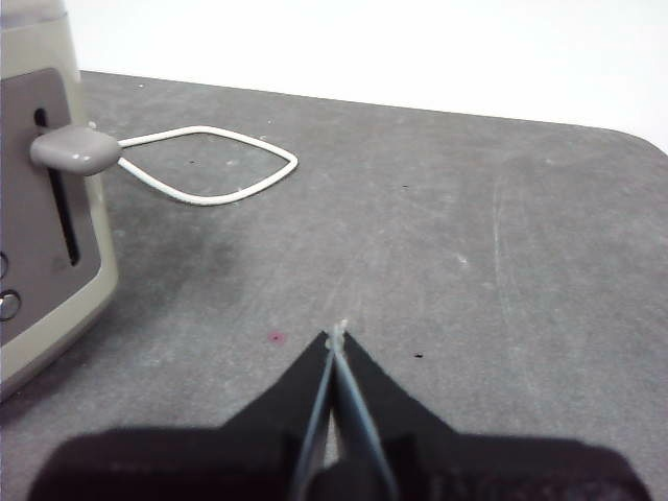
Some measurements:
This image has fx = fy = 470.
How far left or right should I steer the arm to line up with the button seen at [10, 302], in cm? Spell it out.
fourteen centimetres to the left
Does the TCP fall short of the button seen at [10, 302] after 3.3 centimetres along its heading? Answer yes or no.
yes
